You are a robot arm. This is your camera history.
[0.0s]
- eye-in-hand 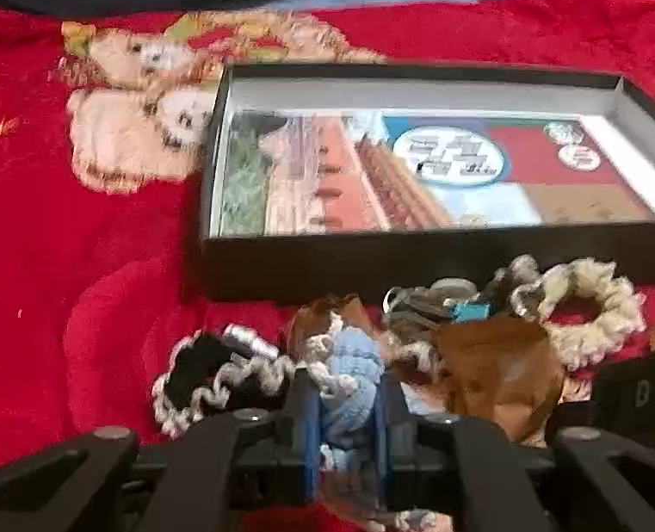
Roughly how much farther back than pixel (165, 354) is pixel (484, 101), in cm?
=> 20.4 cm
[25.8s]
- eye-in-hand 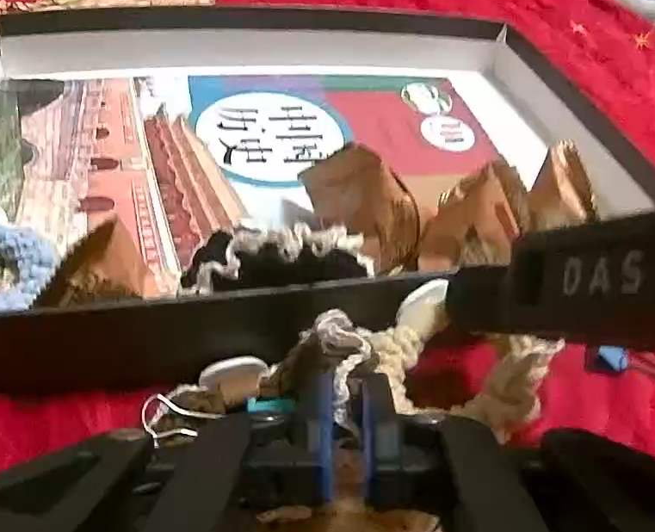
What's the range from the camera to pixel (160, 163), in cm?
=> 28.2 cm
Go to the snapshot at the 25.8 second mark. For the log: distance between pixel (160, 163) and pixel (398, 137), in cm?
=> 12.2 cm
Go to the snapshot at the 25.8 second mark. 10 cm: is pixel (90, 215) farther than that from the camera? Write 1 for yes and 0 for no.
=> 1
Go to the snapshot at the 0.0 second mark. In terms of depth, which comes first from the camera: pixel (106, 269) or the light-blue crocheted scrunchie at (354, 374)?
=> the light-blue crocheted scrunchie at (354, 374)
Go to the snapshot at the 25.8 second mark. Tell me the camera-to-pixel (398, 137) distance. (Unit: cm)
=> 32.5 cm
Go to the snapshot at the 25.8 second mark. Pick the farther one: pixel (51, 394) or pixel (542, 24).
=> pixel (542, 24)
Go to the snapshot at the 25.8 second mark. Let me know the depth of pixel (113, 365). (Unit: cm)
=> 18.9 cm
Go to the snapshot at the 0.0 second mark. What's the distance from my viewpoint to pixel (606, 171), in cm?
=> 40.7 cm
